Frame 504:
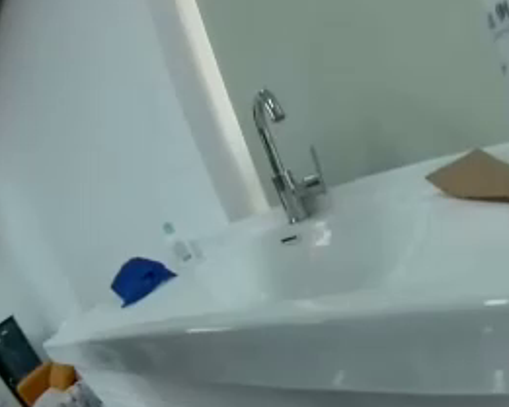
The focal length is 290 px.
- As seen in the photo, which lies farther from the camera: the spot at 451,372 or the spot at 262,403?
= spot at 262,403
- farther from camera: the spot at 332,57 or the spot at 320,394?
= spot at 332,57
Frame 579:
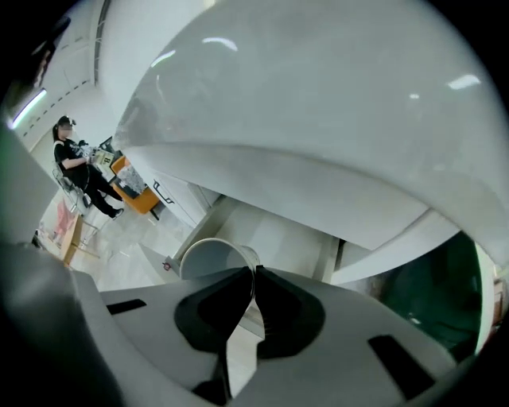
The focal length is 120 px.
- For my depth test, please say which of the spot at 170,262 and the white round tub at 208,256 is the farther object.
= spot at 170,262
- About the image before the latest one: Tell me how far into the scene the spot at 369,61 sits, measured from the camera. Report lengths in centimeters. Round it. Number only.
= 71
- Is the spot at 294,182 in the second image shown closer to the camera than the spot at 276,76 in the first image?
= Yes.
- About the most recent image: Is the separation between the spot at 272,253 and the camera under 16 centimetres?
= No.
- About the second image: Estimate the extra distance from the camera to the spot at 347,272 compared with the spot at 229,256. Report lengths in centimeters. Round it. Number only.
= 2
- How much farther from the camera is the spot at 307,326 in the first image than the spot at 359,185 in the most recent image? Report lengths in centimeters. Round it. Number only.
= 6
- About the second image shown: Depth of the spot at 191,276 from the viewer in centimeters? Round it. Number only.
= 11
